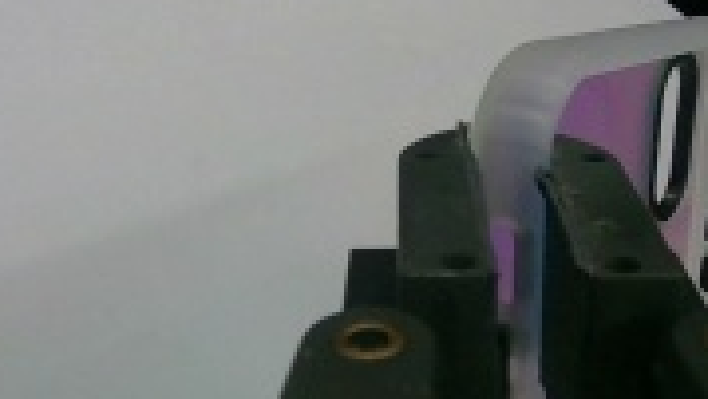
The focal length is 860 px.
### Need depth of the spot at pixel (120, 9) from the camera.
approximately 0.358 m

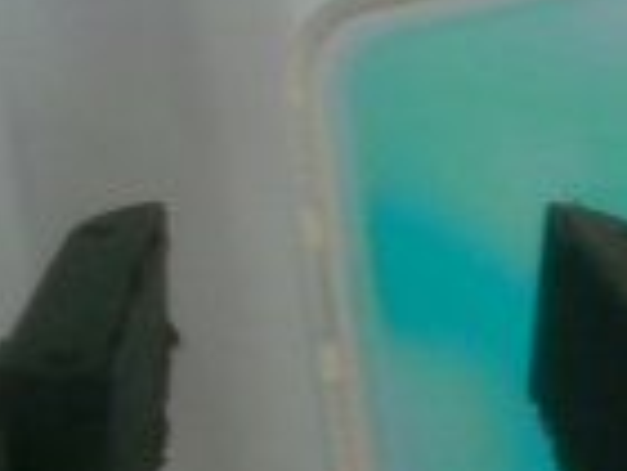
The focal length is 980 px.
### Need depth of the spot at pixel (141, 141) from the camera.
approximately 0.175 m

